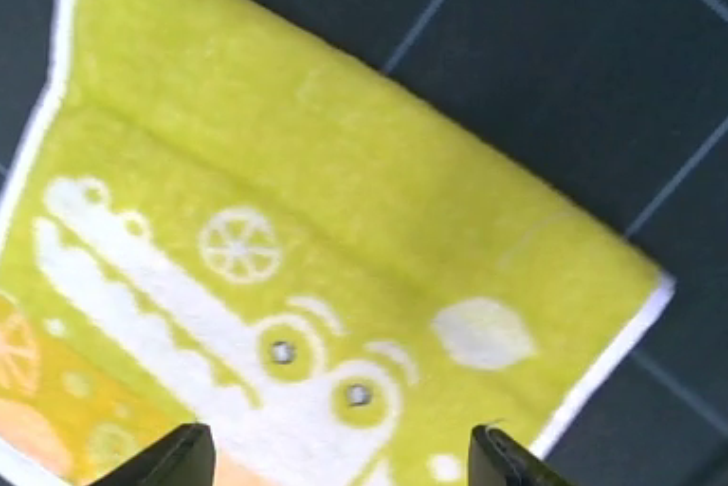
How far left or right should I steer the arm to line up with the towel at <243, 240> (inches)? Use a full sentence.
Taken left-right from the claw, the towel at <243, 240> is located 1.6 inches to the left.

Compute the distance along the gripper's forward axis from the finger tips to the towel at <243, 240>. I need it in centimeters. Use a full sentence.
Depth-wise, along the approach, the towel at <243, 240> lies in front of the fingers by 14.0 centimeters.

